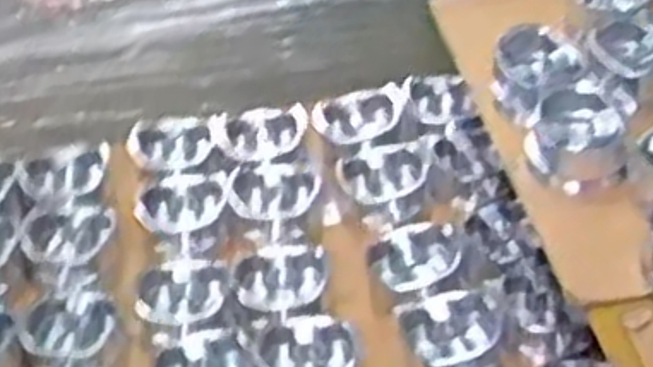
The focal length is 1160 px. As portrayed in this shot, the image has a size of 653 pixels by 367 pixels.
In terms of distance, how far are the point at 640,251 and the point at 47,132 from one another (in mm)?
585

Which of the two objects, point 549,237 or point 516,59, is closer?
point 549,237

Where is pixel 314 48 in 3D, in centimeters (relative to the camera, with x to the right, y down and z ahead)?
(-1.1, -12.6, 108.3)

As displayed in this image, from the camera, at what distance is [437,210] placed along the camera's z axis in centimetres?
99.3

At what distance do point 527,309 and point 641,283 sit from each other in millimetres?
127

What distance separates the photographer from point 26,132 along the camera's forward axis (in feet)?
3.638

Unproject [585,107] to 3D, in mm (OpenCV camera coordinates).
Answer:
(192, -57, 858)

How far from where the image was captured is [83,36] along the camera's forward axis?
103.4 centimetres

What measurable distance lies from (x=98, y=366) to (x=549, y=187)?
35.8 cm

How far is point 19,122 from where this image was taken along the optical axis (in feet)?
3.613

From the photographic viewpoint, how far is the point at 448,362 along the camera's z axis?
32.90 inches

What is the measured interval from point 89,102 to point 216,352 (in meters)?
0.328

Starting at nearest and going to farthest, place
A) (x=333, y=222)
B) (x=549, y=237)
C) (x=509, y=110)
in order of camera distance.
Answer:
(x=549, y=237) < (x=509, y=110) < (x=333, y=222)

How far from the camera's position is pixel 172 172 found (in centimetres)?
100.0

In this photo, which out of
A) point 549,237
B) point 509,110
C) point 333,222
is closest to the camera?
point 549,237

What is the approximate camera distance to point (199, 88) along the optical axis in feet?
3.615

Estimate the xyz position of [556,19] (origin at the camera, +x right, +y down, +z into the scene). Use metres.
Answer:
(0.193, -0.138, 0.969)

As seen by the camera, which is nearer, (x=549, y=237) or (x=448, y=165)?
(x=549, y=237)

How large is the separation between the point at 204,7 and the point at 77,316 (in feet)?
1.029

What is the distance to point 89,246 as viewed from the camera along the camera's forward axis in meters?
0.942

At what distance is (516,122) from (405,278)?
0.490 ft

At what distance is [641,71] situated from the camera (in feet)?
3.054
